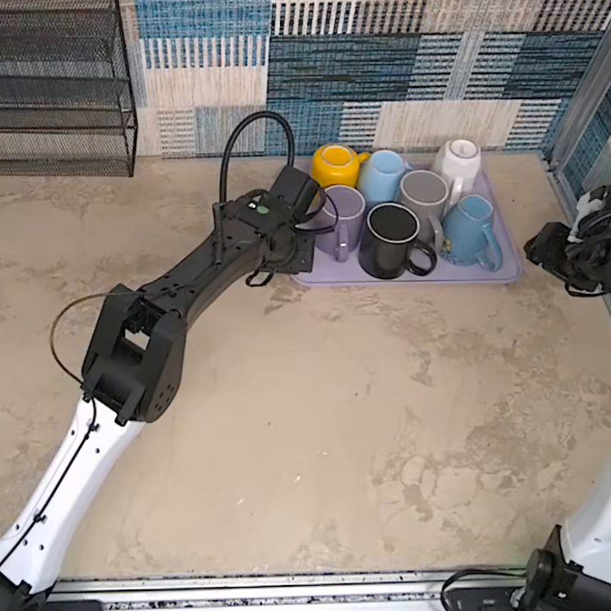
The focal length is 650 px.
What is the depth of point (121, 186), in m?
1.199
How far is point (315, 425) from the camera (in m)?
0.911
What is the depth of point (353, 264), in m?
1.081
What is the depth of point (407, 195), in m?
1.029
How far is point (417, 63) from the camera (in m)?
1.127
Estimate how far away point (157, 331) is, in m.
0.659
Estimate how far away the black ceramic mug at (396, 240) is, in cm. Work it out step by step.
Actual size ~ 12.2 cm
Endpoints: (393, 202), (399, 277)
Size in pixels = sqrt((399 - 393)**2 + (277 - 202)**2) = 75 px
Distance from the camera = focal length * actual size / size in pixels = 650 * 12.2 / 75 = 105.7 cm
